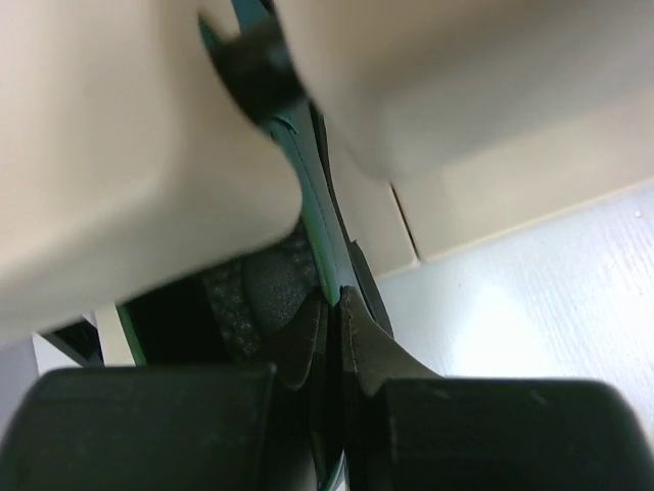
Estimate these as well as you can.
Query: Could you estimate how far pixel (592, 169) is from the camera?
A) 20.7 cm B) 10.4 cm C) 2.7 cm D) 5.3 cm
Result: A) 20.7 cm
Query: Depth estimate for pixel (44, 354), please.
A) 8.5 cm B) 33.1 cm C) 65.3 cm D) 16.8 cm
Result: B) 33.1 cm
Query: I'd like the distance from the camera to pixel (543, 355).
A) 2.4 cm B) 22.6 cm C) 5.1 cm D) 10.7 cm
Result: B) 22.6 cm
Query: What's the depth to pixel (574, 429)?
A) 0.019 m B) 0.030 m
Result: B) 0.030 m
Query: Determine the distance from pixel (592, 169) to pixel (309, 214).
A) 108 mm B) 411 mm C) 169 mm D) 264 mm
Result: C) 169 mm
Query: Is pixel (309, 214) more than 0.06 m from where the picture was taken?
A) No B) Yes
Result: B) Yes
